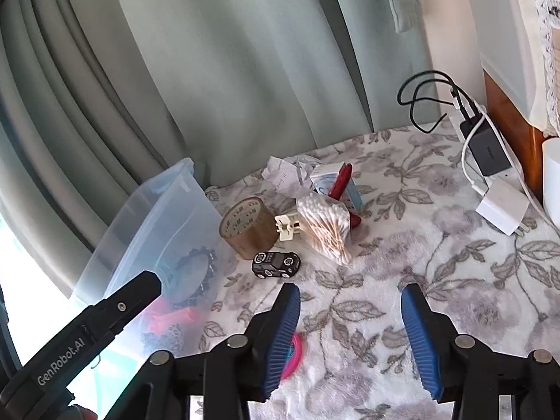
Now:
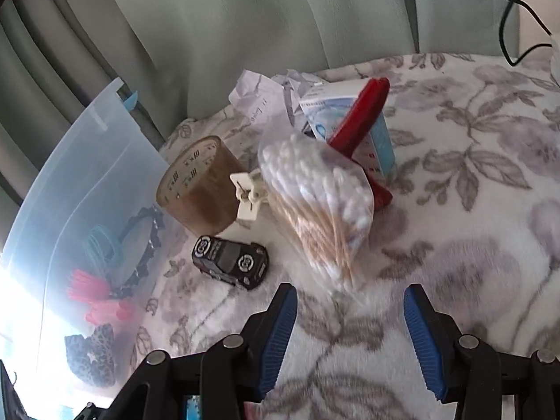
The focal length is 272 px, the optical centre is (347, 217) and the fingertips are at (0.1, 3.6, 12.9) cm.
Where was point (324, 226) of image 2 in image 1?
[330, 230]
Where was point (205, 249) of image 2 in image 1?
[262, 258]
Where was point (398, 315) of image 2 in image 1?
[369, 269]
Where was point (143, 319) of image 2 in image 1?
[209, 316]
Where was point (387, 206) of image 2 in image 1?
[359, 224]
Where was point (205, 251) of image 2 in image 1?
[262, 259]
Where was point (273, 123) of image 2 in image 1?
[290, 188]
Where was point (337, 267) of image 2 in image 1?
[338, 250]
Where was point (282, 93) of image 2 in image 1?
[295, 170]
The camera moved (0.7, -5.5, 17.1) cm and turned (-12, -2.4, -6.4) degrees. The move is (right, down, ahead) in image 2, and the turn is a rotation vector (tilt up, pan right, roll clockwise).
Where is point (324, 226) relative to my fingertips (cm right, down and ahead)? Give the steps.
Same point in image 1: (330, 230)
Lens distortion: small
With the camera's turn undone = (330, 230) rotated by (12, 2.4, 6.4) degrees = (343, 171)
Parallax in y = 171 - 226 = -55 px
Pixels from centre = 171 - 217 = -46 px
Depth = (focal length * move down - pixels from centre * move ahead) / parallax = (272 * (-5.5) - (-46) * 17.1) / (-55) = (-1496 - (-786.6)) / (-55) = -709.4 / (-55) = 12.9 cm
Right of the camera = (x - centre x) * depth / focal length = (324 - 347) * 12.9 / 272 = -1.1 cm
Down from the camera = (y - centre y) * depth / focal length = (226 - 217) * 12.9 / 272 = 0.4 cm
From the fingertips = (right, down, depth) - fingertips = (-1.1, 0.4, 12.9) - (0.1, 3.6, 12.9) = (-1.2, -3.2, 0.0) cm
Is that point where the fingertips would close? no
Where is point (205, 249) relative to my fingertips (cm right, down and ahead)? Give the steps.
Same point in image 1: (262, 258)
Lens distortion: too large to triangulate
Depth by eye ≈ 18.3 cm
Right of the camera ≈ -10.6 cm
Down from the camera ≈ 2.4 cm
From the fingertips = (right, down, depth) - fingertips = (-10.6, 2.4, 18.3) - (0.1, 3.6, 12.9) = (-10.7, -1.2, 5.4) cm
Is that point where the fingertips would close? no
